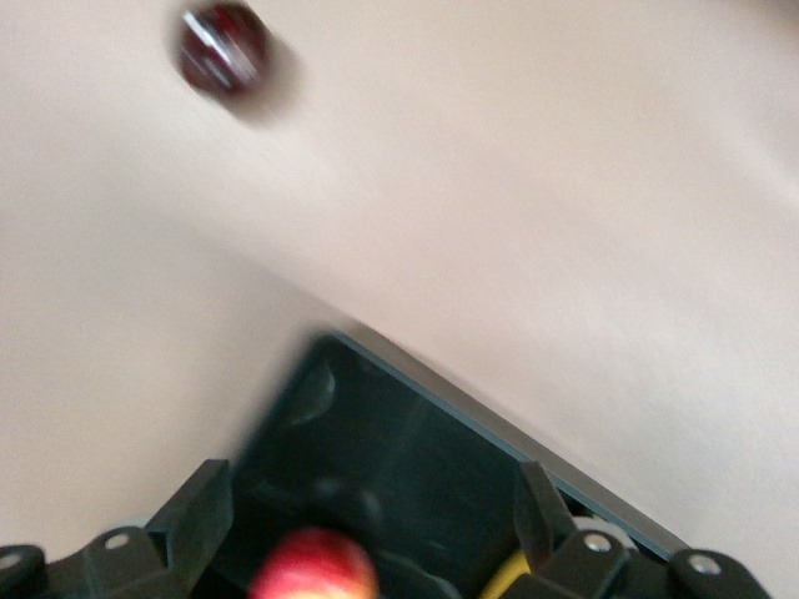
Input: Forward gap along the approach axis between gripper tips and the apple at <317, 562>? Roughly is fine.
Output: Approx. 12 cm.
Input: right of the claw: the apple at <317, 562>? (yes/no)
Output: No.
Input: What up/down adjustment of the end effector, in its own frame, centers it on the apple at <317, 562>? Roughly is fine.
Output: 11 cm down.
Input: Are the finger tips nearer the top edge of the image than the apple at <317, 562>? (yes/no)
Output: Yes.
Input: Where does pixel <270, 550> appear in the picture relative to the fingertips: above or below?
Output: Below.
